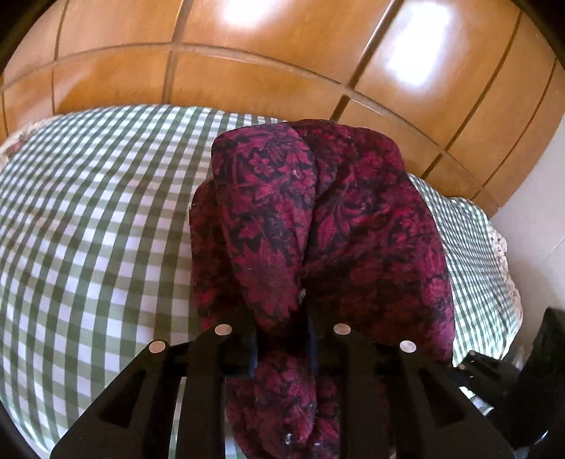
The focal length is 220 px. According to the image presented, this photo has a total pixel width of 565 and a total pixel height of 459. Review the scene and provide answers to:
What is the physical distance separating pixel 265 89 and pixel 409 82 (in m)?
0.331

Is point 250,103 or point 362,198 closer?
point 362,198

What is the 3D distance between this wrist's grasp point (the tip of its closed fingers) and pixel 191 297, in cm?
8.7

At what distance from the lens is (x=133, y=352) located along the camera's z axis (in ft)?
0.388

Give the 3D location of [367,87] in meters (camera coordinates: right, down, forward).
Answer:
(0.184, -0.322, 0.368)

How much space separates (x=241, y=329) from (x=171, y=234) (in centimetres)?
15.3

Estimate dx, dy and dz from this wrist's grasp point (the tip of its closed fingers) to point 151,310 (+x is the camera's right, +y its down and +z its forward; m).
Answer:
(-0.107, 0.026, 0.015)

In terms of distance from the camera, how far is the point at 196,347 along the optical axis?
0.066 meters

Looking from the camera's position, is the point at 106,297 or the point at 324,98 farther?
the point at 324,98

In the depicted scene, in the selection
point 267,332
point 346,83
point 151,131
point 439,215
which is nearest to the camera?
point 267,332

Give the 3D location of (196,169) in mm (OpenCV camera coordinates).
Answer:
(-116, -87, 264)

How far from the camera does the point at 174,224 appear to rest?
20.3cm

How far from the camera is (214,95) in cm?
36.4

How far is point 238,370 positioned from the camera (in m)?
0.065

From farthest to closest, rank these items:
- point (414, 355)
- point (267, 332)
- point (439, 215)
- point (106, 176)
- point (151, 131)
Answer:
1. point (439, 215)
2. point (151, 131)
3. point (106, 176)
4. point (267, 332)
5. point (414, 355)

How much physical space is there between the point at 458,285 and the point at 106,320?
0.544 meters

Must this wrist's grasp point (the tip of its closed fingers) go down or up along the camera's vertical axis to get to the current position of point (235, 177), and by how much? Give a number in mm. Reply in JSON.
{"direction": "up", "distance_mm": 66}

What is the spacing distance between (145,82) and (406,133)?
63.9cm

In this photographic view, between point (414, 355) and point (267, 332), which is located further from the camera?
point (267, 332)

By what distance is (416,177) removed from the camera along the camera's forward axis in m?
0.512

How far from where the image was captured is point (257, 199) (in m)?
0.112

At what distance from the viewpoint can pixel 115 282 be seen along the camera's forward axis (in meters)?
0.144

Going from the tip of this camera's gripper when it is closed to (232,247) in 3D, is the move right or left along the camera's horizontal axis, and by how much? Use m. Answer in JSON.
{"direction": "left", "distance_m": 0.025}

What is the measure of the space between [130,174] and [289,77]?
34.2 centimetres

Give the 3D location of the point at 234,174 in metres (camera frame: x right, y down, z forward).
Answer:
(-0.026, -0.034, 0.114)

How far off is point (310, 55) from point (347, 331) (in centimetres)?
45.0

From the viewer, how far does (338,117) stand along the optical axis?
434 millimetres
